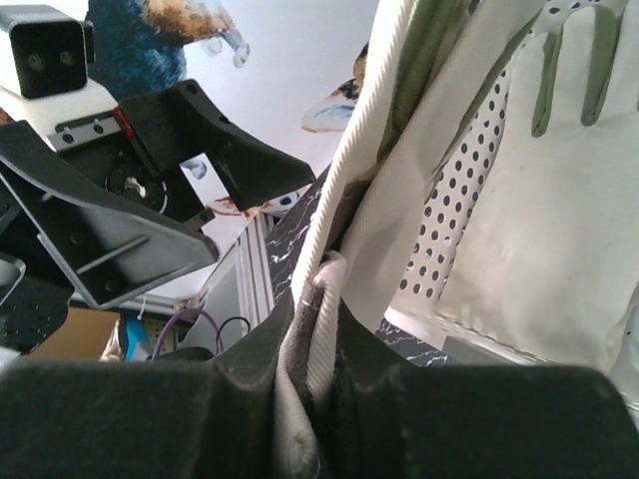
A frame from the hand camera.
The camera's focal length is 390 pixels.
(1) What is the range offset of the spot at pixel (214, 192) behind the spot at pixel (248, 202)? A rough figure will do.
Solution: 0.36m
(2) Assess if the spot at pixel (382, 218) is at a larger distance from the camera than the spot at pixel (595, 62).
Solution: nope
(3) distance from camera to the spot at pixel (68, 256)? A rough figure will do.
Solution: 0.19m
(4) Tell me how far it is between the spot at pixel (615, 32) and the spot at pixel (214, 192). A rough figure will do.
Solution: 0.54m
